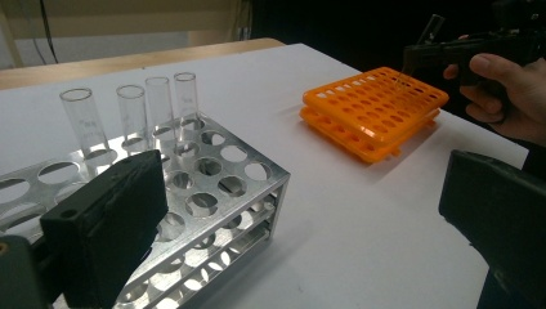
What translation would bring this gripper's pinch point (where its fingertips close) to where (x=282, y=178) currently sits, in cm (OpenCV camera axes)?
(-0.3, 1.4, 8.0)

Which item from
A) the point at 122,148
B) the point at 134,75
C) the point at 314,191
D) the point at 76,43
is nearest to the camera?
the point at 122,148

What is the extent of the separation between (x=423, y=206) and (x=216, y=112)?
0.901ft

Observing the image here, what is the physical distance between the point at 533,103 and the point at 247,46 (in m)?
0.531

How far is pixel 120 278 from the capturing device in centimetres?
6.7

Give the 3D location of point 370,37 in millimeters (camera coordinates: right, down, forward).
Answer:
(404, -484, 1154)

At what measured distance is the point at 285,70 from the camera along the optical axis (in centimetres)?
53.7

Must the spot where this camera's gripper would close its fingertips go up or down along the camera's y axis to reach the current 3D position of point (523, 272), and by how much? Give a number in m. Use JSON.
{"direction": "down", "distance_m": 0.026}

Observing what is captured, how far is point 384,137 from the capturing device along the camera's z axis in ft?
1.013

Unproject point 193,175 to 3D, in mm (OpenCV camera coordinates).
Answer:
(-50, 13, 176)

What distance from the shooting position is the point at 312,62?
59.6 centimetres

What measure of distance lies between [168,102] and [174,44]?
2.172m

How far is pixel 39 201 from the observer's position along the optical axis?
0.471 feet

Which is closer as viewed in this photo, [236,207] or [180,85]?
[236,207]

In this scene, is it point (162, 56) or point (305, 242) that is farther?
point (162, 56)

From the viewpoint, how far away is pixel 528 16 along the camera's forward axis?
296 mm

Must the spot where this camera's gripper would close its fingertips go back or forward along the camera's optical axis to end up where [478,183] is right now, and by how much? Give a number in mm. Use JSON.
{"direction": "back", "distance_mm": 35}

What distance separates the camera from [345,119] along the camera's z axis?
0.329 meters

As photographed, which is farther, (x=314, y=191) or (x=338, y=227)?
(x=314, y=191)

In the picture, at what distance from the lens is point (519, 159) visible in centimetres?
42.6

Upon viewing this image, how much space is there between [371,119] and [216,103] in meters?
0.208

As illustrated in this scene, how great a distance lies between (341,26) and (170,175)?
1280 millimetres

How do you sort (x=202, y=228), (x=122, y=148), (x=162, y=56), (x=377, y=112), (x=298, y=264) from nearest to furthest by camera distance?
(x=202, y=228) → (x=122, y=148) → (x=298, y=264) → (x=377, y=112) → (x=162, y=56)

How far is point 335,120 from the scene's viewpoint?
338 mm

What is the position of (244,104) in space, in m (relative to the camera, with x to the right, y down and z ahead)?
(-0.042, -0.072, 0.406)

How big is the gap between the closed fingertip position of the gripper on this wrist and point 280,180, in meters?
0.080

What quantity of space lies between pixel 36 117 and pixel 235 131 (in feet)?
0.708
